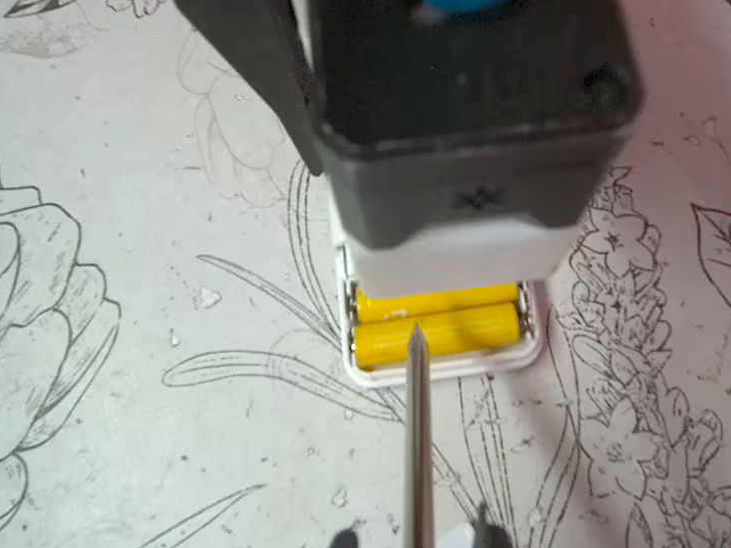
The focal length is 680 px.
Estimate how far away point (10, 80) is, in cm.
22.9
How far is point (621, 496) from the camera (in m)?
0.172
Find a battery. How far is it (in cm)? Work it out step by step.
Pixel: (468, 331)
Edge pixels: (353, 348), (519, 321)
Span in the image = sqrt((519 - 353)^2 + (348 - 321)^2) = 168 px
Actual span: about 4.4 cm
Depth = focal length * actual span / span in the image = 680 * 4.4 / 168 = 17.8 cm
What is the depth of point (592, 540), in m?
0.169
